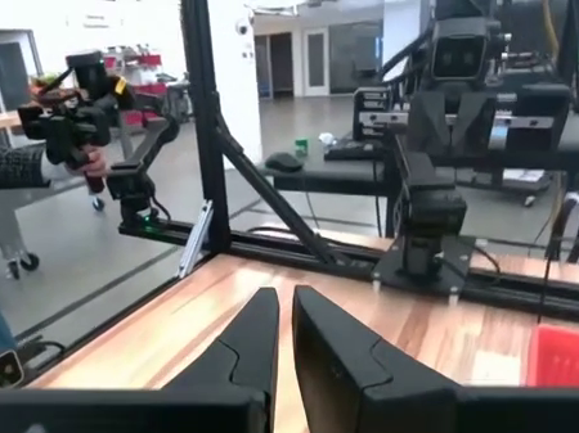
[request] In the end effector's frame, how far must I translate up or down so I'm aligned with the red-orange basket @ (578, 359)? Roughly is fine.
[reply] 6 inches down
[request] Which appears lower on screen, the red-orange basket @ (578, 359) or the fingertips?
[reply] the red-orange basket @ (578, 359)
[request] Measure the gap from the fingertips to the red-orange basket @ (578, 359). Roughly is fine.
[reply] 14 inches
